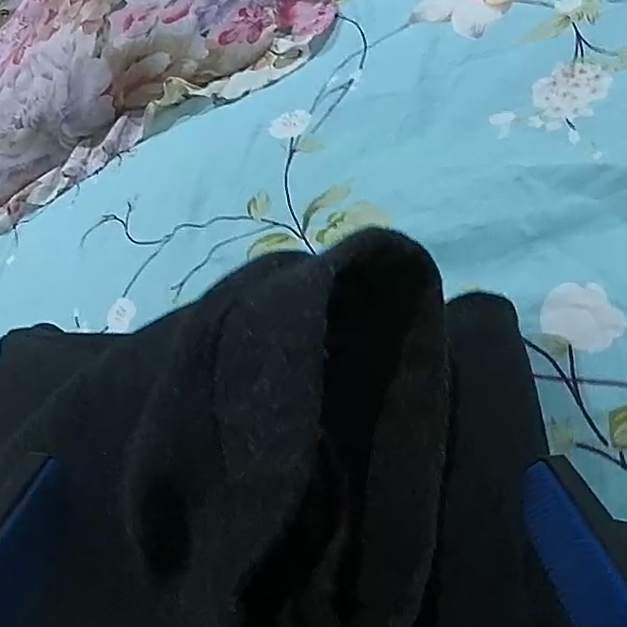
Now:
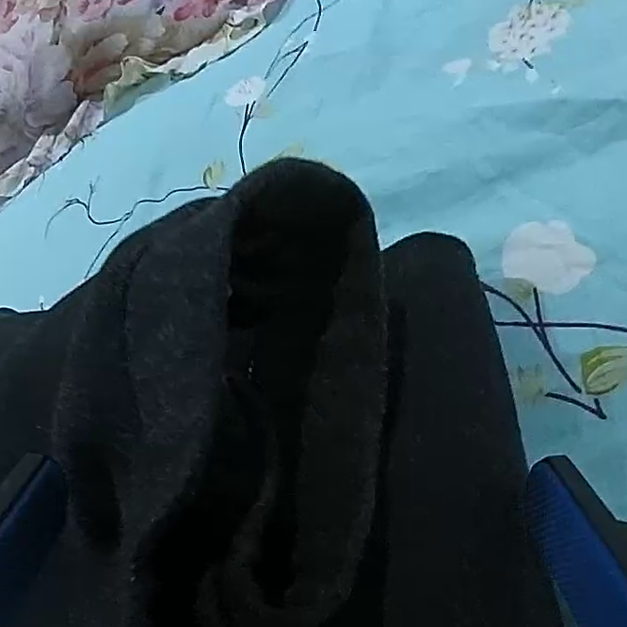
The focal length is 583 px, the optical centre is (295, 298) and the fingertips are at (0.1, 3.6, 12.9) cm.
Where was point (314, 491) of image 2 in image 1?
[376, 528]
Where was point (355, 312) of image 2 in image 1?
[421, 369]
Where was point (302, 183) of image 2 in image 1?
[383, 251]
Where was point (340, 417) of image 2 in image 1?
[405, 464]
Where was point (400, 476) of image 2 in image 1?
[448, 516]
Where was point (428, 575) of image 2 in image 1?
[469, 605]
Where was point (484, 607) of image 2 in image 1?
out of view
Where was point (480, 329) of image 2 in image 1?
[524, 386]
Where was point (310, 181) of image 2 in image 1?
[390, 249]
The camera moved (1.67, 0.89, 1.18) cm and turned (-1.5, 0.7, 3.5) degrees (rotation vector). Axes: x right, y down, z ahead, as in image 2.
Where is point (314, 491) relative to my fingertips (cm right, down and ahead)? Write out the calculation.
Same point in image 1: (376, 528)
Lens distortion: too large to triangulate
Depth by eye: about 12.0 cm
Right of the camera = (x - centre x) * depth / focal length = (314 - 295) * 12.0 / 583 = 0.4 cm
Down from the camera = (y - centre y) * depth / focal length = (491 - 298) * 12.0 / 583 = 4.0 cm
From the fingertips = (right, down, depth) - fingertips = (0.4, 4.0, 12.0) - (0.1, 3.6, 12.9) = (0.3, 0.4, -0.9) cm
If I closed now, would that point be between the fingertips? yes
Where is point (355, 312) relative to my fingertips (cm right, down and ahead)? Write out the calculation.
Same point in image 1: (421, 369)
Lens distortion: small
Without the rotation = (421, 369) rotated by (1.5, -0.7, -3.5) degrees = (417, 346)
Parallax in x = 417 - 355 = 62 px
Pixels from centre = 417 - 295 = 122 px
Depth = (focal length * move right - pixels from centre * move ahead) / parallax = (583 * 1.67 - 122 * 1.18) / 62 = (973.61 - 143.96) / 62 = 829.65 / 62 = 13.4 cm
Right of the camera = (x - centre x) * depth / focal length = (355 - 295) * 13.4 / 583 = 1.4 cm
Down from the camera = (y - centre y) * depth / focal length = (312 - 298) * 13.4 / 583 = 0.3 cm
From the fingertips = (right, down, depth) - fingertips = (1.4, 0.3, 13.4) - (0.1, 3.6, 12.9) = (1.3, -3.3, 0.5) cm
If I closed now, would that point be between the fingertips? no
